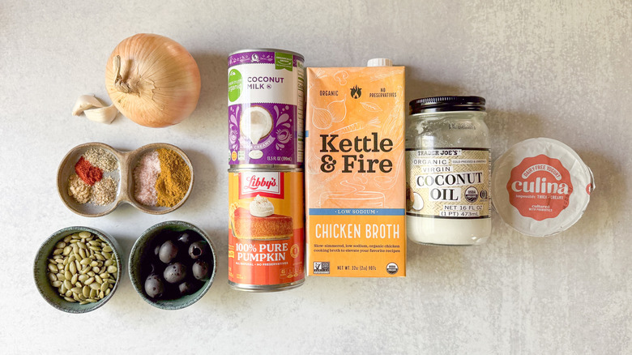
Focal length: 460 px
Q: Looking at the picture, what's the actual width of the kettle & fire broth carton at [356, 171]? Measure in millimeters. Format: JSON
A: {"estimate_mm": 93}
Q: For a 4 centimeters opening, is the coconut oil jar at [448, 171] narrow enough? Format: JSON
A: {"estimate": false}
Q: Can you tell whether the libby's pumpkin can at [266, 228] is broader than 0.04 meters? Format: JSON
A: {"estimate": true}
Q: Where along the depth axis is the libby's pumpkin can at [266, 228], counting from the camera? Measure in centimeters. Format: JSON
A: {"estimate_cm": 42.4}
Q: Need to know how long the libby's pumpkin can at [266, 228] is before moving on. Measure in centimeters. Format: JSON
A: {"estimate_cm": 11.2}
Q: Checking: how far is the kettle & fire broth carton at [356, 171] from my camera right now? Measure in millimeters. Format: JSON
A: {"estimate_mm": 437}
